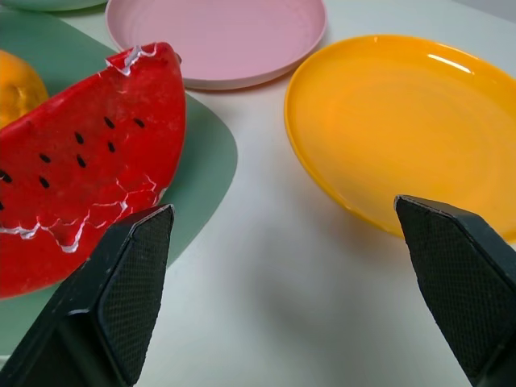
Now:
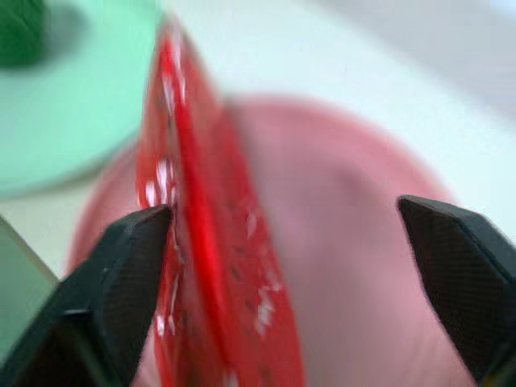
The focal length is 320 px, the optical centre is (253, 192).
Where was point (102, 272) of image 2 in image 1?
on the gripper
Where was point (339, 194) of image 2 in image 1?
[258, 24]
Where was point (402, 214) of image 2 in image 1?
on the gripper
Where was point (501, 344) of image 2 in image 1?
on the gripper
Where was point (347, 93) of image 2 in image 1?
out of view
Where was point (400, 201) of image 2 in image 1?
on the gripper
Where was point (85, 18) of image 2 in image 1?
out of view
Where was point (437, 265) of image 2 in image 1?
on the gripper
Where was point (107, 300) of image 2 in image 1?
on the gripper
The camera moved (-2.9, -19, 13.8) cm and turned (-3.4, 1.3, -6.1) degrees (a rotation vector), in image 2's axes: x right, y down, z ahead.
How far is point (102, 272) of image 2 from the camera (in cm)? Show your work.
In image 1: it moves with the camera, so can't triangulate
Depth by eye ≈ 6.2 cm
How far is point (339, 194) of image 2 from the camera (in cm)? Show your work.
In image 1: (258, 24)
Lens distortion: small
Without the rotation = (258, 24) rotated by (3.4, -1.3, 6.1) degrees = (270, 0)
Parallax in y = 0 − 194 = -194 px
Pixels from centre = 0 − 192 = -192 px
Depth = (focal length × move down − pixels from centre × move ahead) / parallax = (320 × (-19) − (-192) × 13.8) / (-194) = (-6080 − (-2649.6)) / (-194) = -3430.4 / (-194) = 17.7 cm
